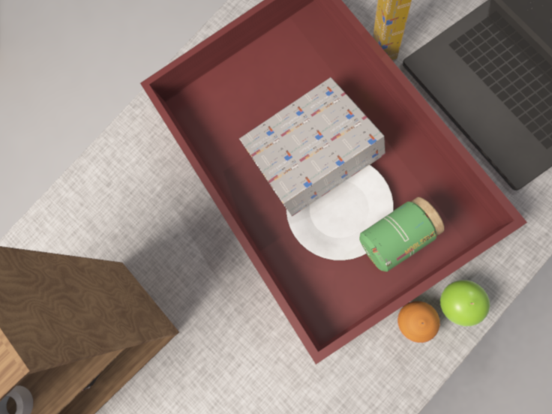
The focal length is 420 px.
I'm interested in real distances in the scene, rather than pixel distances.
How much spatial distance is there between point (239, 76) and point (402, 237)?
46.3 cm

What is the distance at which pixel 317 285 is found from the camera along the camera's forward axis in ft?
2.454

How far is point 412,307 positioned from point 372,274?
9.4cm

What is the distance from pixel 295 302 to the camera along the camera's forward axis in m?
0.748

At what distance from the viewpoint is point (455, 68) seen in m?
0.780

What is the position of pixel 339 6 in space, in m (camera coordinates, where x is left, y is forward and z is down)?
(-0.118, 0.771, -0.372)

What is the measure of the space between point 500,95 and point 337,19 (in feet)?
1.100

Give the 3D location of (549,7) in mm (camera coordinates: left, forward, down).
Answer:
(-480, 724, -350)

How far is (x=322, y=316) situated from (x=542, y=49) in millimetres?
634

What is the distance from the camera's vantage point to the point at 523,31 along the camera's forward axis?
775 millimetres

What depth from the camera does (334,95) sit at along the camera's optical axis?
0.741m

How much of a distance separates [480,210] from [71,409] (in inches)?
32.25

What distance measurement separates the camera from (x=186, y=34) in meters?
1.806

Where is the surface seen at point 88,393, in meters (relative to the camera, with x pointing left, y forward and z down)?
(0.343, 0.768, 0.341)

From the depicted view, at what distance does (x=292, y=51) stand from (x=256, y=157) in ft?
0.865

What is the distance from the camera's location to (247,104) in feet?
2.749

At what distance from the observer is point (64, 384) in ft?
1.920

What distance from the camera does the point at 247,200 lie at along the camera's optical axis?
798 mm
